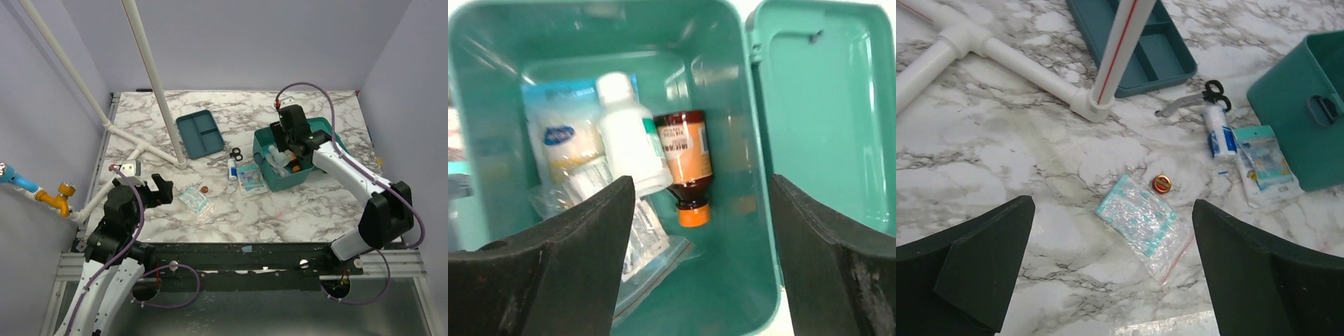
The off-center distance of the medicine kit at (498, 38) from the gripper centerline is 4.9 inches to the left.
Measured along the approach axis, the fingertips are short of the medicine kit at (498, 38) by 3.6 inches.
